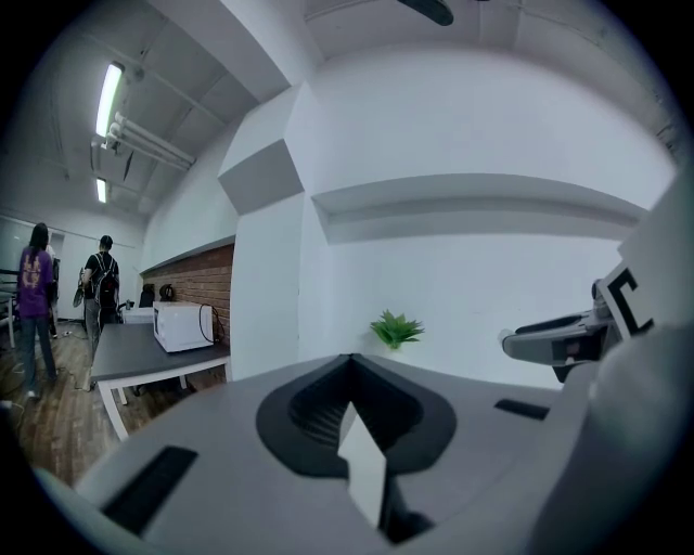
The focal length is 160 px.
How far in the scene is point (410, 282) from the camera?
0.545 meters

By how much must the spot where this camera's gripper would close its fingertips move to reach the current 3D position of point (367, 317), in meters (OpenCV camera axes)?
(0.057, 0.090, 0.476)

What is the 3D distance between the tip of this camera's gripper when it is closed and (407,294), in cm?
47.6

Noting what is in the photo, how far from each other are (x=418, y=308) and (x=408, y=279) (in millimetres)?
106

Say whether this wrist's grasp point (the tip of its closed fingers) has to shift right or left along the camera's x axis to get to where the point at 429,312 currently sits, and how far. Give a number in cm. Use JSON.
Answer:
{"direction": "right", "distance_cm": 26.4}

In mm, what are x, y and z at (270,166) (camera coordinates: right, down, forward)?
(-274, -389, 472)

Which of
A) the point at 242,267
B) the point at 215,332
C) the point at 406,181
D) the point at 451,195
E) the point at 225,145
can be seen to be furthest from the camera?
the point at 225,145

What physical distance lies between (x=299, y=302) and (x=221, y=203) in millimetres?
936

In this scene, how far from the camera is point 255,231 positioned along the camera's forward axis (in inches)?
23.25

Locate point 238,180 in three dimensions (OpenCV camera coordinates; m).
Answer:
(-0.445, -0.391, 0.523)

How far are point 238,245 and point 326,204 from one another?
42.6 centimetres

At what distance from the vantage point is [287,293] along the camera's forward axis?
49.6 cm

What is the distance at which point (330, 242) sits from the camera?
66.4 centimetres

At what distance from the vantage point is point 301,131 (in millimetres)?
475

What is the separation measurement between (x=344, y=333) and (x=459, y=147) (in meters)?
0.763

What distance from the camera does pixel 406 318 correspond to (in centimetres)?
53.8

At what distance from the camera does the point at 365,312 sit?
589 millimetres

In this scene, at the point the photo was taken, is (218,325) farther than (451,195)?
Yes

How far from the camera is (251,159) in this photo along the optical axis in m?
0.457

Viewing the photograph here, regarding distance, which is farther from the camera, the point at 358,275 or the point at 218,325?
the point at 218,325

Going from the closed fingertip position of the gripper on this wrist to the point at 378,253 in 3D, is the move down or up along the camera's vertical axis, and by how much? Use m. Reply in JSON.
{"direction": "up", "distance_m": 0.145}

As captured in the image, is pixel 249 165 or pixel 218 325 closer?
pixel 249 165

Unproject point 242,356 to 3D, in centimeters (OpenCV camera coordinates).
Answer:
(-43.2, 31.7, 55.6)

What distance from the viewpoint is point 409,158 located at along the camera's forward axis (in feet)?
1.411

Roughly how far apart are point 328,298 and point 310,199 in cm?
37.8

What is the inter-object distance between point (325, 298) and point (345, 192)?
39.6 cm

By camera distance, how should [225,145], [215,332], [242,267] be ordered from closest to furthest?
[242,267]
[215,332]
[225,145]
